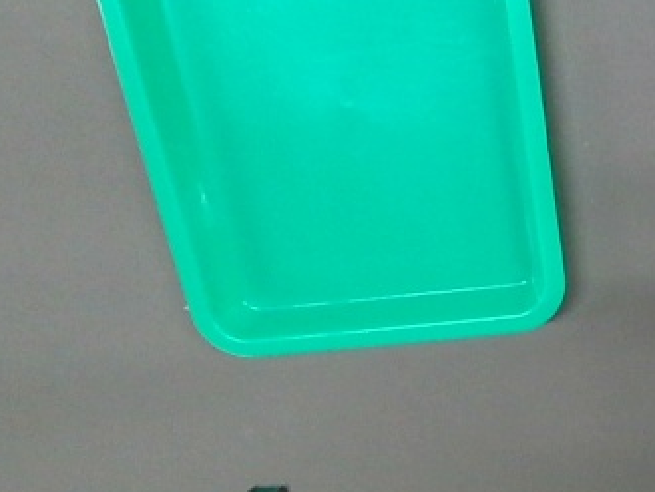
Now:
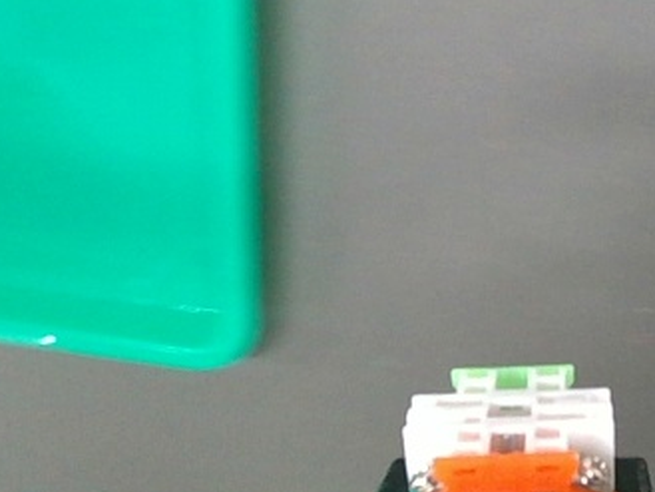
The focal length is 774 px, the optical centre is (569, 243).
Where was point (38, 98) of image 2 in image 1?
[357, 133]
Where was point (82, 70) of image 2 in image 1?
[390, 99]
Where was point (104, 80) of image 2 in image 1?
[408, 102]
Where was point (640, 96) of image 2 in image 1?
out of view
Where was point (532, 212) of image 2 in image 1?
out of view
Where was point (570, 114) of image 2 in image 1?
out of view
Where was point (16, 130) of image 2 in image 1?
[342, 165]
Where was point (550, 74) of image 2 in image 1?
out of view
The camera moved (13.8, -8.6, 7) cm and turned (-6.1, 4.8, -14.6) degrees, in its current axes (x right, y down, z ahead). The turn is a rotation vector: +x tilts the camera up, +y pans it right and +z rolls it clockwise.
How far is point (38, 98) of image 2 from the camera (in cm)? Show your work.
Match in image 1: (357, 133)
Lens distortion: too large to triangulate
Depth ≈ 42.0 cm
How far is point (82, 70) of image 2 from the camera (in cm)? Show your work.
Match in image 1: (390, 99)
Lens distortion: small
Without the rotation = (390, 99) rotated by (6.1, -4.8, 14.6) degrees = (370, -43)
Parallax in x = 370 - 82 = 288 px
Pixels from centre = 370 - 569 = -199 px
Depth = (focal length · move right - pixels from centre · move ahead) / parallax = (774 · 13.8 - (-199) · 7) / 288 = (10681.2 - (-1393)) / 288 = 12074.2 / 288 = 41.9 cm
